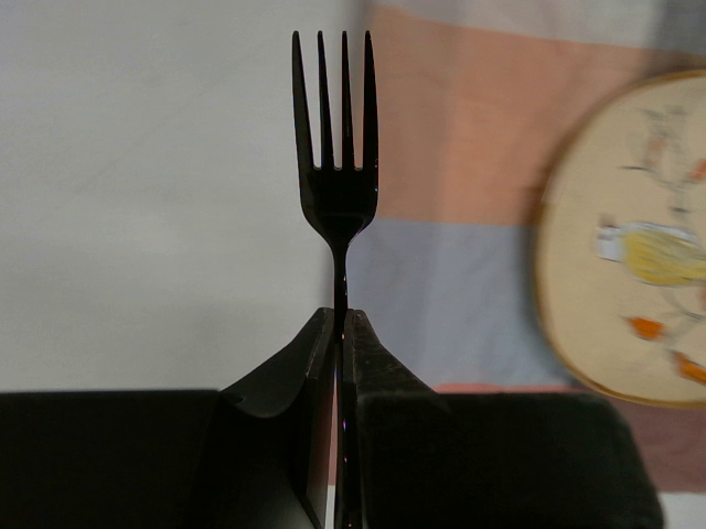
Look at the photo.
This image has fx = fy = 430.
Distance from the surface at (x=76, y=374) to the surface at (x=3, y=294)?
A. 3 cm
B. 6 cm
C. 2 cm
D. 4 cm
B
distance from camera to the surface at (x=655, y=499) (centimeters)?
3 cm
The surface at (x=226, y=257) from the surface at (x=313, y=338), distance?
A. 16 cm
B. 25 cm
A
Find the distance between the surface at (x=3, y=294) and the camera.
A. 25 cm
B. 13 cm
C. 3 cm
D. 7 cm
A
What's the as-the-crow-flies distance from the surface at (x=156, y=69) to the surface at (x=276, y=249)?
A. 8 cm
B. 12 cm
C. 5 cm
D. 18 cm
B
Estimate depth: the surface at (x=226, y=257).
A. 44 cm
B. 26 cm
C. 15 cm
D. 8 cm
B
